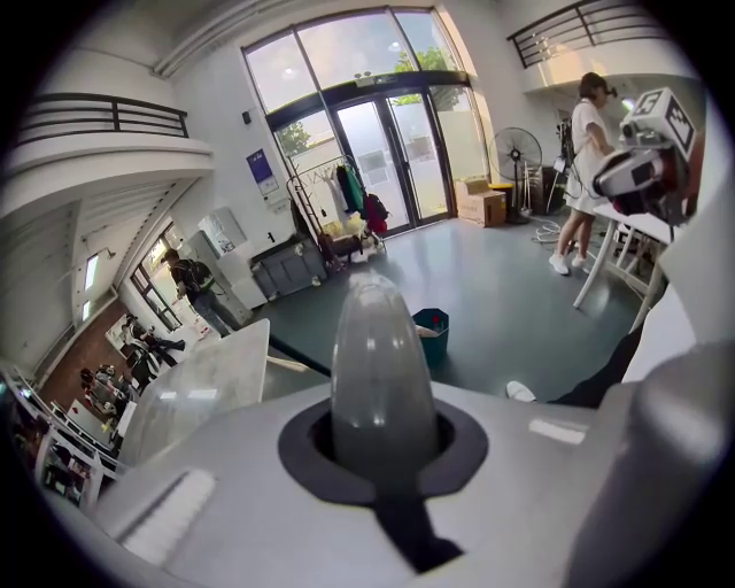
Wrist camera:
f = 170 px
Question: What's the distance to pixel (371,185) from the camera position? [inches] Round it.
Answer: approx. 99 inches

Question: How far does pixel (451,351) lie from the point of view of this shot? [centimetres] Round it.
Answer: approx. 100 centimetres

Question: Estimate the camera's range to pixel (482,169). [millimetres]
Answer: approx. 2464 millimetres

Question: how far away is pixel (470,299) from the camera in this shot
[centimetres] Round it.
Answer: approx. 130 centimetres

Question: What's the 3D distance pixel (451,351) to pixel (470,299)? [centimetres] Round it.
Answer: approx. 53 centimetres

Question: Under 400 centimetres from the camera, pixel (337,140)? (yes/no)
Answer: yes

